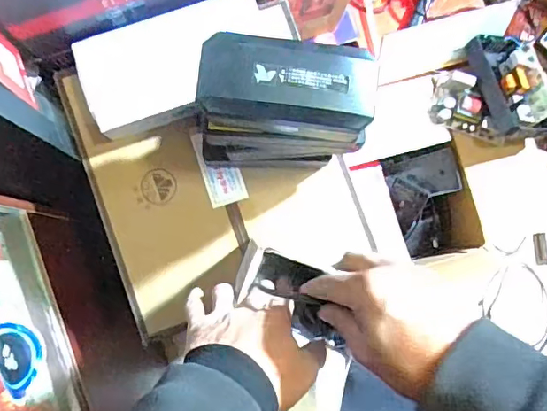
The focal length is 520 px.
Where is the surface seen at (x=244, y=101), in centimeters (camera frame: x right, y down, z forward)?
(-2.7, -9.6, 48.3)

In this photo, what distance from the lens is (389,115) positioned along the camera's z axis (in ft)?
3.547

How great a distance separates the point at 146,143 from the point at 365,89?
0.534 meters

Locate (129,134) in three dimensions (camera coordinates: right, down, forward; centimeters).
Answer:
(-19.0, -9.4, 68.9)

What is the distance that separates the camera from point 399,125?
1082mm

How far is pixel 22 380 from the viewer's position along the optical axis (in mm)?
511

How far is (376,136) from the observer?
1087 mm

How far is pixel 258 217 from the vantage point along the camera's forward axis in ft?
2.301

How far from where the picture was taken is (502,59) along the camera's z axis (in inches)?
39.59

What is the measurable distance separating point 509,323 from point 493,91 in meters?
0.623

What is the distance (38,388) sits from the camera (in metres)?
0.654

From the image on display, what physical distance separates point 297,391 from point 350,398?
0.191m

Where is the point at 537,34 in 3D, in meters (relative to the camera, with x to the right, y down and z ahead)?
(0.541, -0.351, 1.069)

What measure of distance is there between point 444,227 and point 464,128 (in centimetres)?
22.7

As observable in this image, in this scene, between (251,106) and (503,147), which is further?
(503,147)

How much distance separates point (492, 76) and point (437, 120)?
0.424 ft

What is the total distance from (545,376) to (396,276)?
79.2cm

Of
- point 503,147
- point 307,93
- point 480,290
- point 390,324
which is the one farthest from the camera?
point 480,290

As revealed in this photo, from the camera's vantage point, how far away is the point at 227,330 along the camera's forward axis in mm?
417

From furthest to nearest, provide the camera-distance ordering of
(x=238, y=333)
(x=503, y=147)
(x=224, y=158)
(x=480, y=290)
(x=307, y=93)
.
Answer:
1. (x=480, y=290)
2. (x=503, y=147)
3. (x=224, y=158)
4. (x=307, y=93)
5. (x=238, y=333)

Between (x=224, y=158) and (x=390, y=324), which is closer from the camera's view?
(x=390, y=324)

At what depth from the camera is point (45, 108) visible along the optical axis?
674 mm

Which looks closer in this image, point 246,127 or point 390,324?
point 390,324
